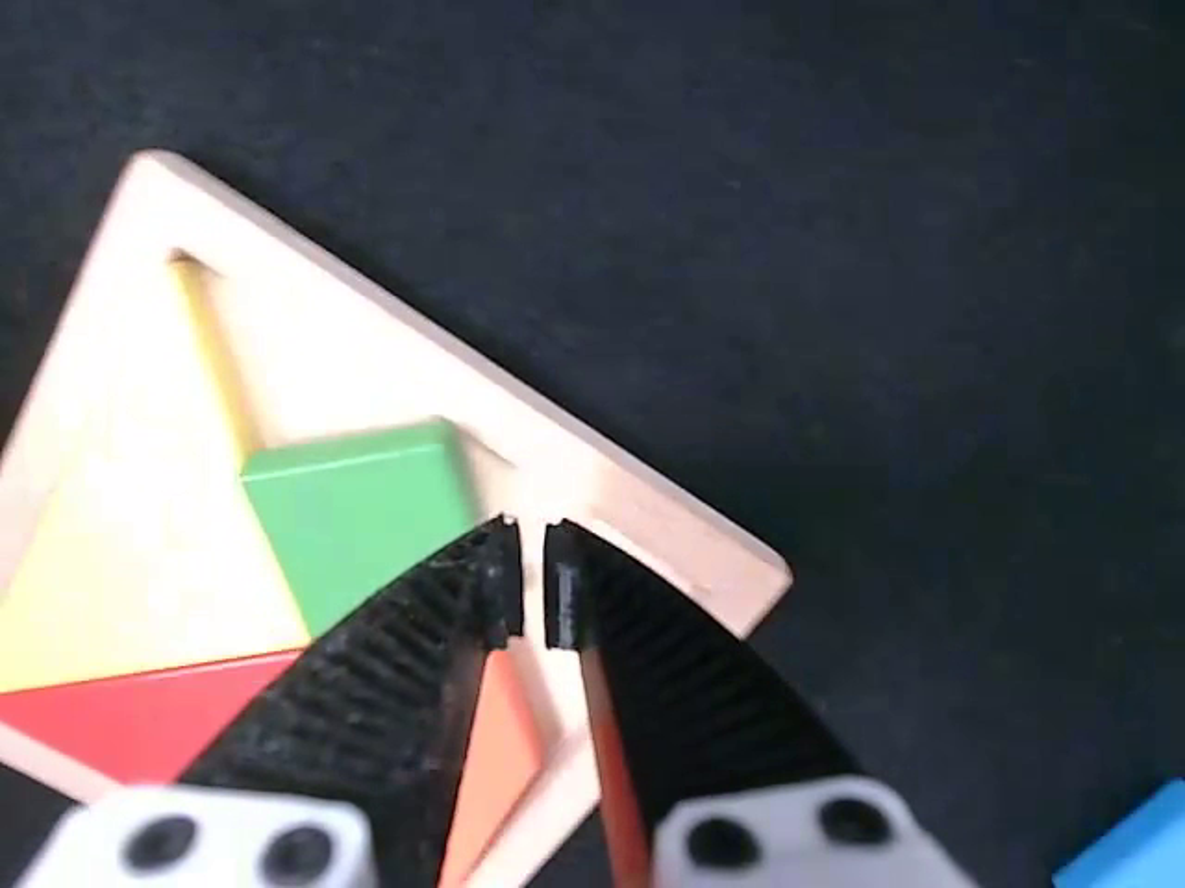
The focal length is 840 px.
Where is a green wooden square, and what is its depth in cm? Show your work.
Position in the image: (354, 509)
Edge pixels: (273, 550), (467, 462)
Apparent size = sqrt((467 - 273)^2 + (550 - 462)^2) = 213 px
True size ≈ 3.8 cm
Distance = focal length * true size / apparent size = 840 * 3.8 / 213 = 15.0 cm
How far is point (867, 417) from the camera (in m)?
0.147
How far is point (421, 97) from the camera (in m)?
0.131
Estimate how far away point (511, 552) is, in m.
0.125
